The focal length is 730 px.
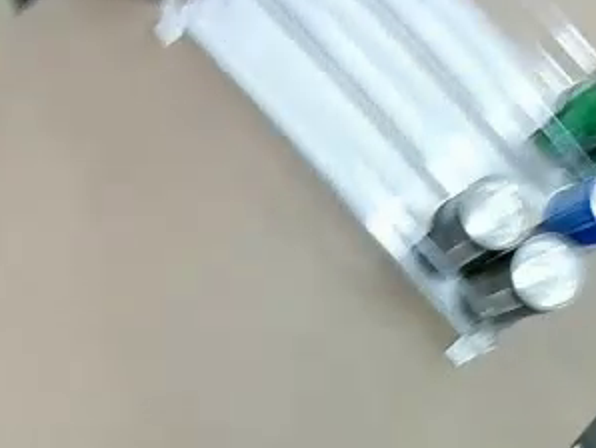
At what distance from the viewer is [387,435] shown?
0.55 metres

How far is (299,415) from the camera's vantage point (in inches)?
21.38

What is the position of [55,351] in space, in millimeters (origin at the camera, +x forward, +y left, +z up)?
(524, 186, -93)

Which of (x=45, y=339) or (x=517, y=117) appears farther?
(x=517, y=117)

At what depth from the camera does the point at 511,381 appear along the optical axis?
0.58 meters

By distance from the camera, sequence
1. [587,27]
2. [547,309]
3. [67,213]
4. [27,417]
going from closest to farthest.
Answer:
[547,309], [27,417], [67,213], [587,27]

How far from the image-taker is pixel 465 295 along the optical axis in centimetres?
54.3

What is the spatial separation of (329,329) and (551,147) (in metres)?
0.24

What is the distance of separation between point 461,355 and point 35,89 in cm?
41.1

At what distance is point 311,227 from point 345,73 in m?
0.14

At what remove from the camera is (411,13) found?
633mm

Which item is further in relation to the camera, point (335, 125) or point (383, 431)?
point (335, 125)

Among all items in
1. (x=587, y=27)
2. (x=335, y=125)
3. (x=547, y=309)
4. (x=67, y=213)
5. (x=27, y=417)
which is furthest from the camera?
(x=587, y=27)

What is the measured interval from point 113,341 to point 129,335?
13mm

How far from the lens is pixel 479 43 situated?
2.096ft

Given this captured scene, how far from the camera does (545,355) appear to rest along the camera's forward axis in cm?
58.7

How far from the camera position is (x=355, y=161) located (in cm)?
59.1

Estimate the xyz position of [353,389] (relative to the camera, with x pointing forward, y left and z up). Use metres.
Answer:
(0.554, -0.042, -0.129)

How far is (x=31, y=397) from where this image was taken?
20.21 inches

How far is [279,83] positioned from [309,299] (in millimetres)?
180

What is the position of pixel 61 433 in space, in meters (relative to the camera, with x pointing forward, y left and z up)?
(0.511, 0.181, -0.153)

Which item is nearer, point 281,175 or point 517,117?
point 281,175

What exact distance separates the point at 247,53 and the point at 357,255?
0.629 ft
